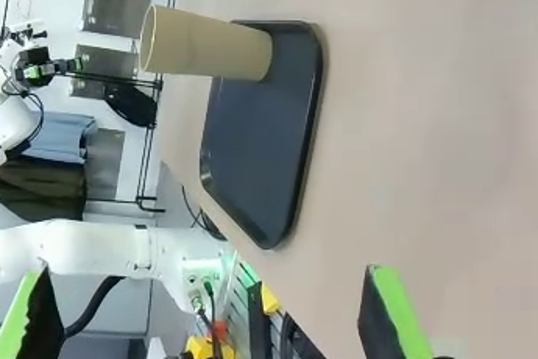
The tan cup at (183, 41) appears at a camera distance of 66.6 cm.
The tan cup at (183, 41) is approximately 7.1 cm in width.
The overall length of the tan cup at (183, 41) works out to 16.9 cm.
